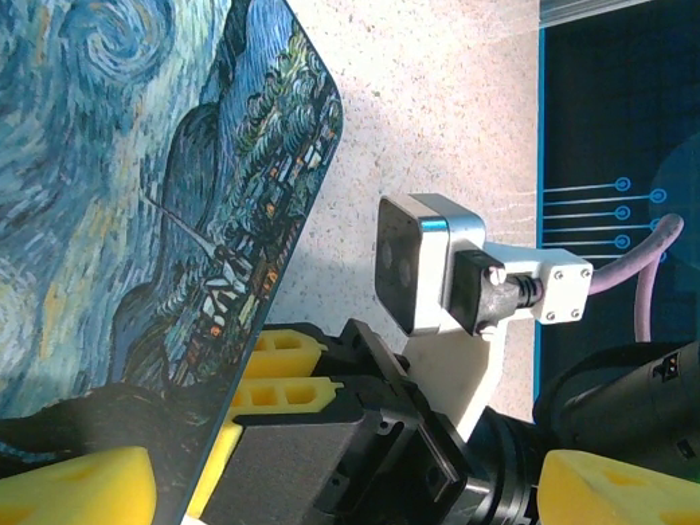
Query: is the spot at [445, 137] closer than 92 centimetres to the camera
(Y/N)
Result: Y
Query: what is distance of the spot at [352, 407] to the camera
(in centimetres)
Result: 15.7 centimetres
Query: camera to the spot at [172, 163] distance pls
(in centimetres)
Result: 11.1 centimetres
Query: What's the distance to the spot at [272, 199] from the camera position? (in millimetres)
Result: 138 millimetres
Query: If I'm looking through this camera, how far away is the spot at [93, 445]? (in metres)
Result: 0.094 metres
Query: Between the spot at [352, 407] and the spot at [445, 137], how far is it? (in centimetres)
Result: 31.2 centimetres
